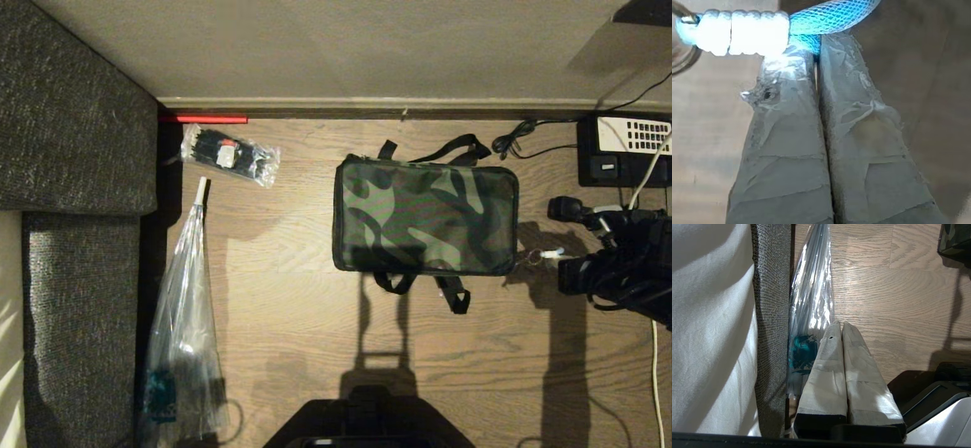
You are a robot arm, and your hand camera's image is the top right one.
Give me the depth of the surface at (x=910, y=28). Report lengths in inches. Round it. 11 inches
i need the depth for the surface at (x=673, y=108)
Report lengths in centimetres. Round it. 31 centimetres
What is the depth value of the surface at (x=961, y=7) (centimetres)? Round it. 28 centimetres
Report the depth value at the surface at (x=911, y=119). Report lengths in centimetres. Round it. 32 centimetres
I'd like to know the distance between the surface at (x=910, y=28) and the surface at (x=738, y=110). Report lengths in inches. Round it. 5 inches
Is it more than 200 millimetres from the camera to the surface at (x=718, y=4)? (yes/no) Yes
